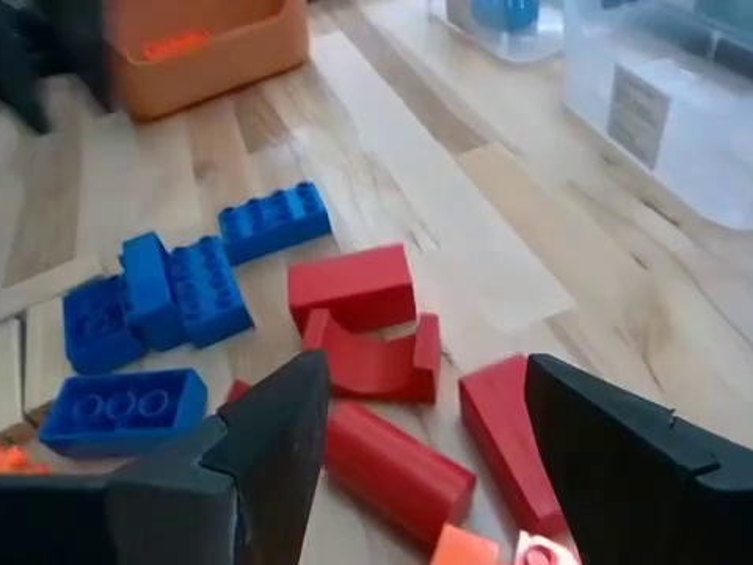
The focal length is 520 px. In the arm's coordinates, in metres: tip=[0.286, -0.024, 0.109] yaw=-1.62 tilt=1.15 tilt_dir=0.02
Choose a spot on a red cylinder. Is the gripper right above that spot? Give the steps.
Red cylinder: pixel (418, 487)
Spot straight below the gripper: (461, 527)
Gap right in the picture ≈ -0.015 m
Gap up in the picture ≈ 0.014 m
Picture right, in the arm's axes = (cos(yaw), sin(yaw)) = (cos(-1.62), sin(-1.62)) = (-0.049, -0.999)
Picture up, in the arm's axes = (-sin(yaw), cos(yaw)) = (0.999, -0.049)
Move = gap right × picture right + gap up × picture up = -0.015 × (-0.049, -0.999) + 0.014 × (0.999, -0.049) = (0.015, 0.014) m
New position = tip + move = (0.286, -0.024) + (0.015, 0.014) = (0.301, -0.010) m
Length of the move = √(0.015² + 0.014²) = 0.021 m
Lined up (within 0.02 m)? 0.021 ≥ 0.02, so no
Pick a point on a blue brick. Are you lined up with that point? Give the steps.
Blue brick: pixel (118, 413)
Spot straight below the gripper: (461, 527)
Gap right in the picture ≈ -0.149 m
Gap up in the picture ≈ 0.058 m
Picture right, in the arm's axes = (cos(yaw), sin(yaw)) = (cos(-1.62), sin(-1.62)) = (-0.049, -0.999)
Picture up, in the arm's axes = (-sin(yaw), cos(yaw)) = (0.999, -0.049)
Move = gap right × picture right + gap up × picture up = -0.149 × (-0.049, -0.999) + 0.058 × (0.999, -0.049) = (0.065, 0.146) m
New position = tip + move = (0.286, -0.024) + (0.065, 0.146) = (0.351, 0.122) m
Length of the move = √(0.065² + 0.146²) = 0.160 m
Lined up (within 0.02 m)? 0.160 ≥ 0.02, so no
